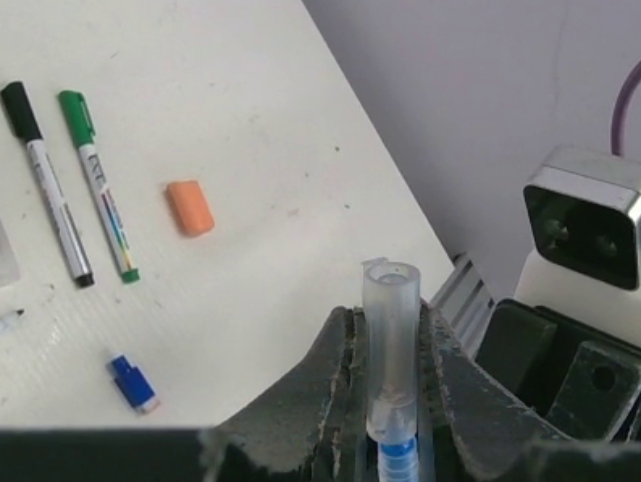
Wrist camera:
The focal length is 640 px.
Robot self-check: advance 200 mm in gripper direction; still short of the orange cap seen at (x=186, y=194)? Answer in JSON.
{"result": true}
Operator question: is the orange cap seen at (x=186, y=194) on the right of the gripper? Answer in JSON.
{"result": false}
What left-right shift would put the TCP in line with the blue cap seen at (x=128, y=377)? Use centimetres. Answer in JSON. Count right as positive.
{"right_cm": -17.1}
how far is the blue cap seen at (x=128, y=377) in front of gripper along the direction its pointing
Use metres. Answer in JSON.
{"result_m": 0.107}
